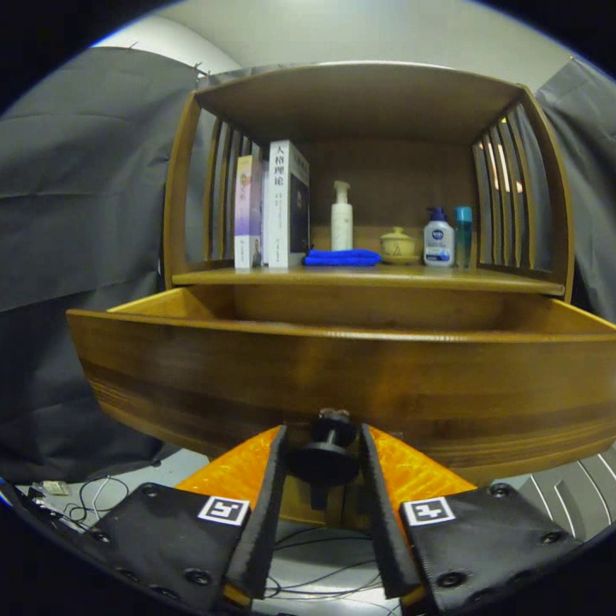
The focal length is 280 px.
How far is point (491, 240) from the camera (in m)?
0.514
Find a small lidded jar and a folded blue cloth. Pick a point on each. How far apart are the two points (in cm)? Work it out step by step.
Small lidded jar: pixel (399, 245), depth ≈ 51.4 cm
Folded blue cloth: pixel (341, 257), depth ≈ 49.4 cm
Difference across the image ≈ 11.7 cm
Depth difference = 51.4 - 49.4 = 2.0 cm
Total distance = √(difference across the image² + depth difference²) = √(11.7² + 2.0²) = 11.9 cm
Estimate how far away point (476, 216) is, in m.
0.568
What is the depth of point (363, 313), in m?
0.432
